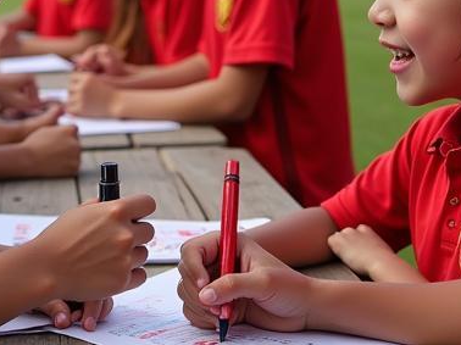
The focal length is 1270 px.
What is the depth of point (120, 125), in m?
3.37
